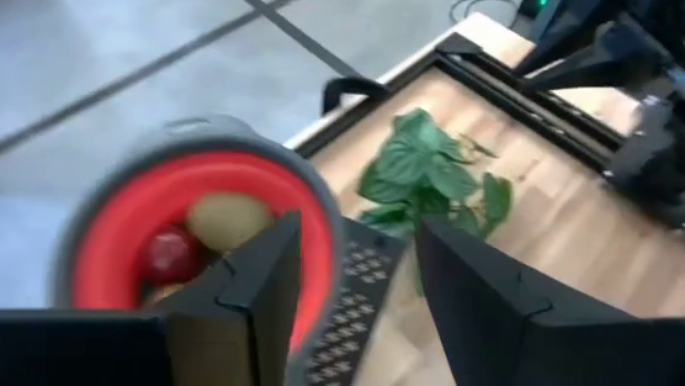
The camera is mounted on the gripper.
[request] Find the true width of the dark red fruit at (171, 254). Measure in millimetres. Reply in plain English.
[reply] The width across the dark red fruit at (171, 254) works out to 43 millimetres.
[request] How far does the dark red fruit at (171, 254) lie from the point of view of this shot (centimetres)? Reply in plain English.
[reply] The range from the camera to the dark red fruit at (171, 254) is 30.7 centimetres.
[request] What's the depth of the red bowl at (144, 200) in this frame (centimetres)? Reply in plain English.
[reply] The red bowl at (144, 200) sits 32.2 centimetres from the camera.
